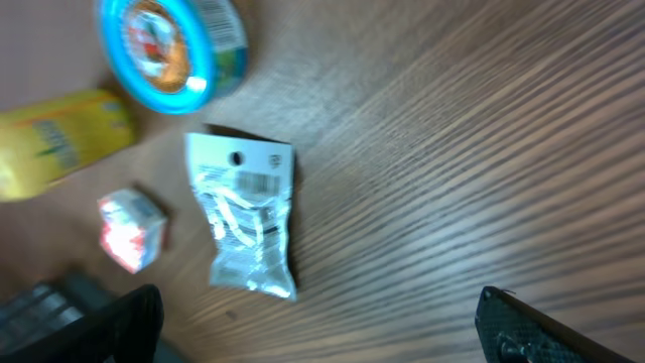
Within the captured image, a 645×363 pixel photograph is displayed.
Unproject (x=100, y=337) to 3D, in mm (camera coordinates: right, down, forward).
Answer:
(-47, 33, 69)

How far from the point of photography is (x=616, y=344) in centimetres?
18.1

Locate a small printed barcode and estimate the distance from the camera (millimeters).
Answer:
(258,182), 218 millimeters

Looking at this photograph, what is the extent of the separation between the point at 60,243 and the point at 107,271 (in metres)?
0.096

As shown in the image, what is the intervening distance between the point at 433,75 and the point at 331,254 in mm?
145

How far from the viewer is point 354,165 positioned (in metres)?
0.197

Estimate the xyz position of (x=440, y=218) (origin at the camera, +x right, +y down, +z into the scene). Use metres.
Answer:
(0.070, 0.022, 0.189)

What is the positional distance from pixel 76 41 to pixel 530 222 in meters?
0.331

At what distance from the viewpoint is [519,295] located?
19.2 cm

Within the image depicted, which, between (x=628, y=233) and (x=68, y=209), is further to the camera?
(x=68, y=209)

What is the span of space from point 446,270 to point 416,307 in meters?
0.044

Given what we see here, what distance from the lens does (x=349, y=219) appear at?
21.9cm

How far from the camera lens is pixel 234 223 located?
23.6cm

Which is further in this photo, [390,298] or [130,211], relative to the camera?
[130,211]

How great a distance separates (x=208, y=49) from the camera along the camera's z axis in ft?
0.531

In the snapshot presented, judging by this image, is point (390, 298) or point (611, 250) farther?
point (390, 298)

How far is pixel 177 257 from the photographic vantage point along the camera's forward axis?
1.132 feet

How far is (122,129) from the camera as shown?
249 millimetres
